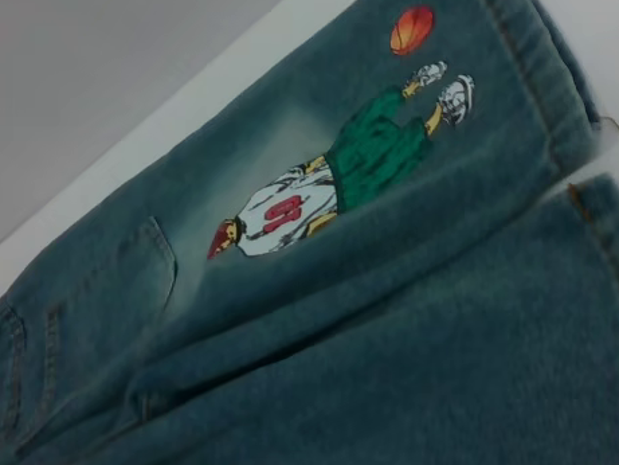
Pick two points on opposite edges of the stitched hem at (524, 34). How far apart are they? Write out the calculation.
Real span ≈ 2.1 cm
Edge pixels: (504, 44), (551, 22)
Span in pixels = sqrt((551 - 504)^2 + (44 - 22)^2) = 52 px
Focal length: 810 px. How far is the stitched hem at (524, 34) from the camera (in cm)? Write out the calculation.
Distance = focal length * real span / span in pixels = 810 * 2.1 / 52 = 32.7 cm
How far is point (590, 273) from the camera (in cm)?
27.9
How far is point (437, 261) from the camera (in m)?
0.329
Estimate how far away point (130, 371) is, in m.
0.443
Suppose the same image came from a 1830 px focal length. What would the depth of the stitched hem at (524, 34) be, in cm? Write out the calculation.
Distance = focal length * real span / span in pixels = 1830 * 2.1 / 52 = 73.9 cm
